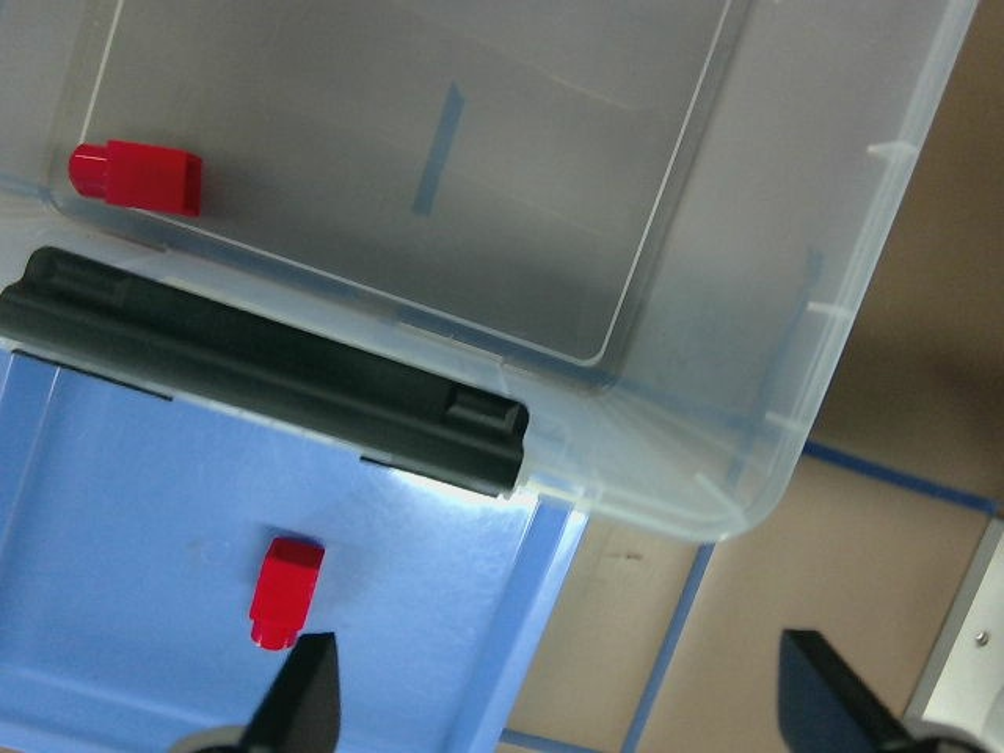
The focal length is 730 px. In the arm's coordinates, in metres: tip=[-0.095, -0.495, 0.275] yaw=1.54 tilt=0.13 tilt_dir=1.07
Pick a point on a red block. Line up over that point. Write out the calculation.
Red block: pixel (145, 176)
Where the gripper would land: (508, 496)
Error right in the picture: about -0.162 m
Error up in the picture: about 0.125 m
Picture right, in the arm's axes = (cos(yaw), sin(yaw)) = (cos(1.54), sin(1.54)) = (0.031, 1.000)
Picture up, in the arm's axes = (-sin(yaw), cos(yaw)) = (-1.000, 0.031)
Move = error right * picture right + error up * picture up = -0.162 * (0.031, 1.000) + 0.125 * (-1.000, 0.031) = (-0.130, -0.158) m
Target = tip + move = (-0.095, -0.495) + (-0.130, -0.158) = (-0.225, -0.653) m
Distance to move = sqrt((-0.130)^2 + (-0.158)^2) = 0.205 m
Lined up before moving (within 0.02 m)? 0.205 >= 0.02, so no
